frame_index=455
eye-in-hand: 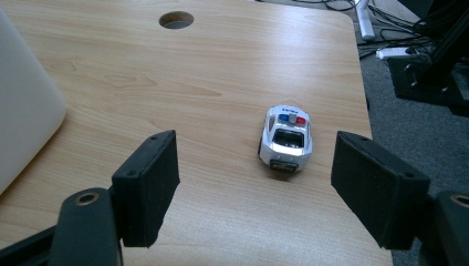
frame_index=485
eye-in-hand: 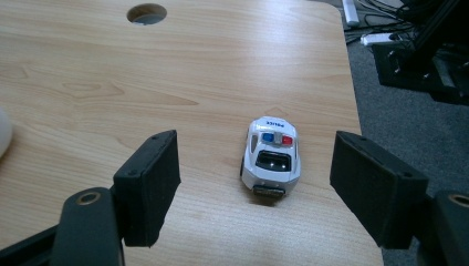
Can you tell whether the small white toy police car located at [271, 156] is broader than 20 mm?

yes

